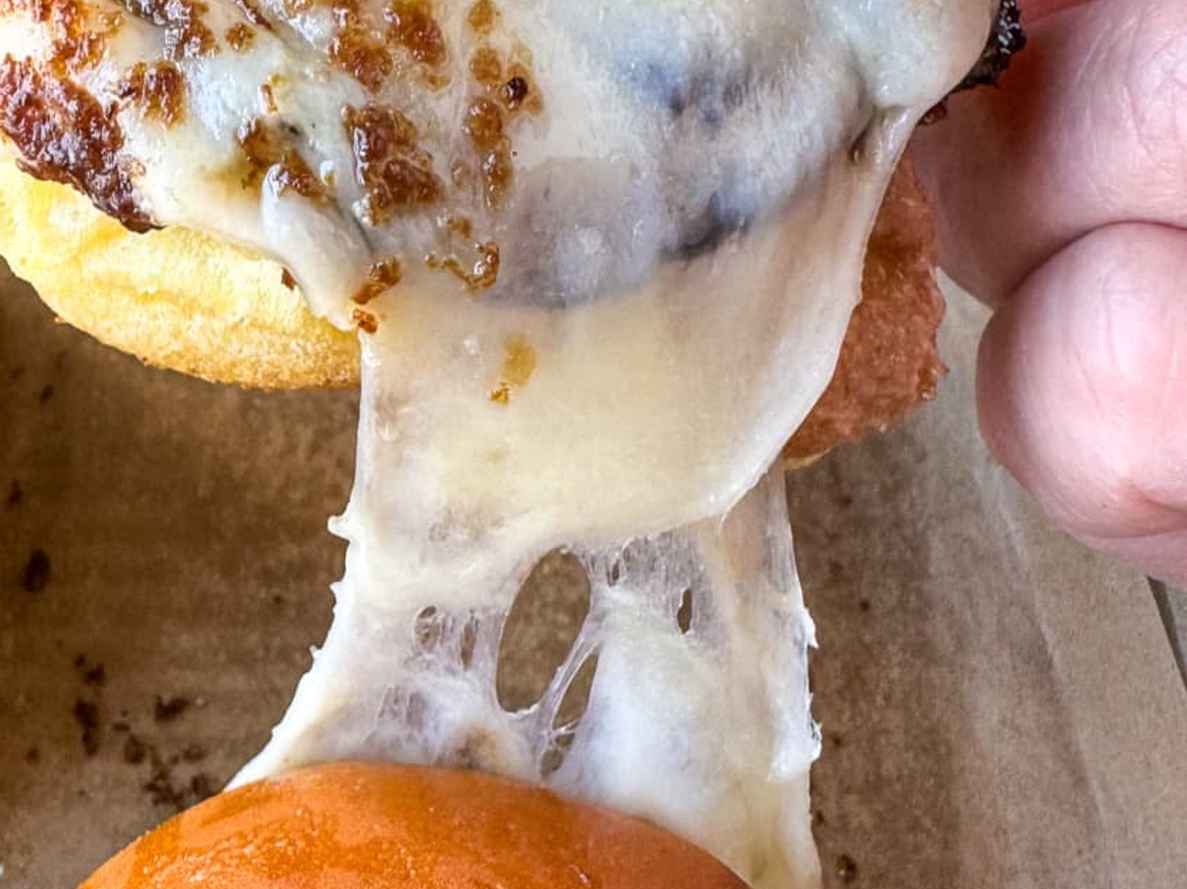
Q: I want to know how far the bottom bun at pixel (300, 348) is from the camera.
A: about 17.1 centimeters
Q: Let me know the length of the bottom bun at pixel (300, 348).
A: about 6.2 centimeters
